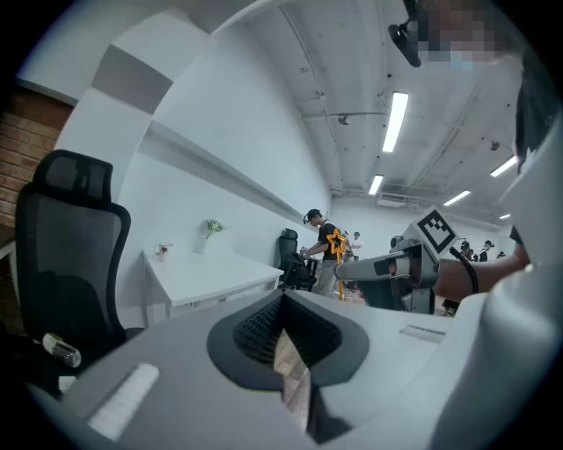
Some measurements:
Input: Could you estimate how far the point at column 233, row 177 is from the camera?
Output: 1193 millimetres
Input: How far are the point at column 188, row 247 and the point at column 289, row 205 from each other?
Output: 1414 millimetres
Input: what depth is the point at column 274, row 221 at
Output: 1903 millimetres
